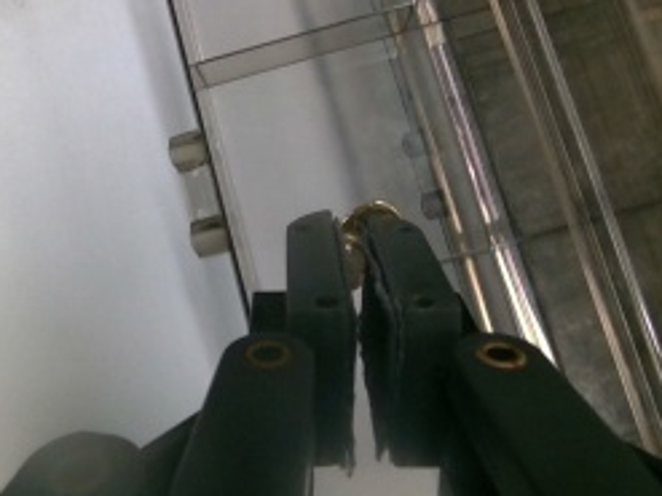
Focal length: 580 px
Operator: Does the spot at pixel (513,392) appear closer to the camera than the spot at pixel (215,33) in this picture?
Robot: Yes.
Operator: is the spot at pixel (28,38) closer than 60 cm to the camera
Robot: Yes.
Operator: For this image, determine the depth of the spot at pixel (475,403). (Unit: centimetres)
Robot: 6.7 cm.
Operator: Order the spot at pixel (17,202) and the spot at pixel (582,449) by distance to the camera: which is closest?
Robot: The spot at pixel (582,449).
